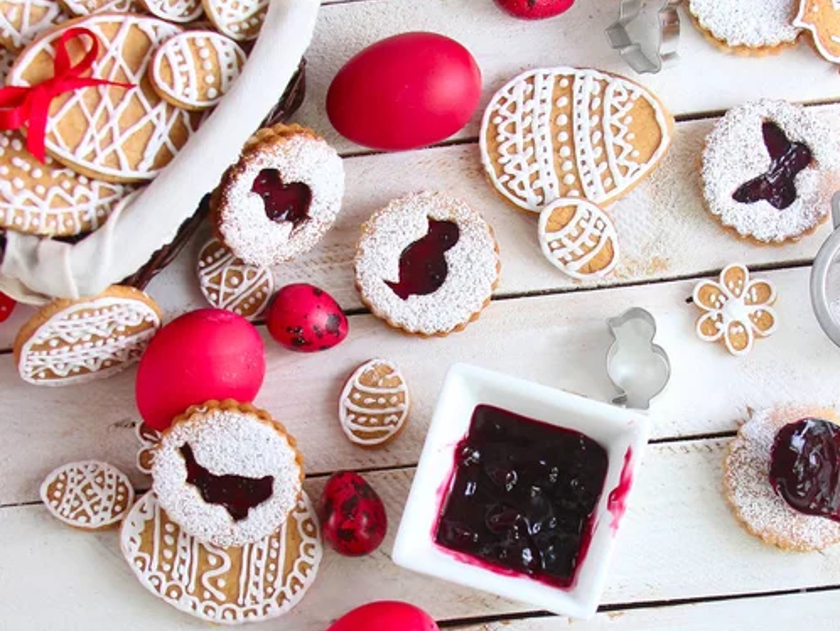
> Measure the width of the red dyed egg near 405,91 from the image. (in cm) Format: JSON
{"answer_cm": 4.2}
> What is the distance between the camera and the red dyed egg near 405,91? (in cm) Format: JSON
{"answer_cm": 60.3}
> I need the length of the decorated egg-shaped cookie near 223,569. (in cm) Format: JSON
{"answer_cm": 7.2}
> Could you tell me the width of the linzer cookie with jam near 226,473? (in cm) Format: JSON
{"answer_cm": 5.5}
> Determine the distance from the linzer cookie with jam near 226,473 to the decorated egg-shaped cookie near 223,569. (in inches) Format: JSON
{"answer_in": 1.6}
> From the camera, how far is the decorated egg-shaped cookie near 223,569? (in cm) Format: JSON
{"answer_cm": 61.6}
